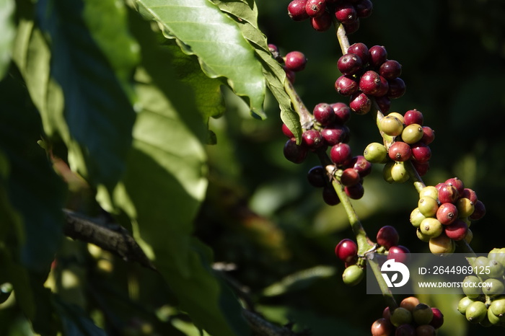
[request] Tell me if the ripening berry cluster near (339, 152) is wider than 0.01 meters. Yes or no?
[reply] yes
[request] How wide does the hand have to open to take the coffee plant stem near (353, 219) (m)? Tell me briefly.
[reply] Around 0.005 meters, I'd say.
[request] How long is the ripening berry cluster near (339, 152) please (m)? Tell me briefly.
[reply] Maybe 0.051 meters.
